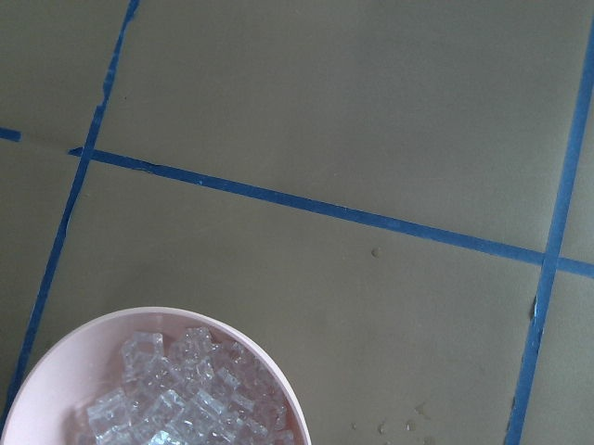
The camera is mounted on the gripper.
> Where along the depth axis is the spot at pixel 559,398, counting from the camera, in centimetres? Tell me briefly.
The range from the camera to the spot at pixel 559,398 is 32.0cm.
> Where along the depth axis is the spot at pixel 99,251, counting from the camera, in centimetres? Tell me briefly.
The range from the camera to the spot at pixel 99,251 is 38.1cm.
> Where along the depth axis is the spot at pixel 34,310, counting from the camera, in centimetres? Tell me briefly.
The range from the camera to the spot at pixel 34,310 is 38.3cm.
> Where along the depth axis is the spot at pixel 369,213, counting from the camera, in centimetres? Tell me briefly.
The range from the camera to the spot at pixel 369,213 is 35.4cm.
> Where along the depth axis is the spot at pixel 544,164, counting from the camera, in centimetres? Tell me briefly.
The range from the camera to the spot at pixel 544,164 is 34.0cm.
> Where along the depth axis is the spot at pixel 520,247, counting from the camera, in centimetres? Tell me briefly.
The range from the camera to the spot at pixel 520,247 is 33.6cm.
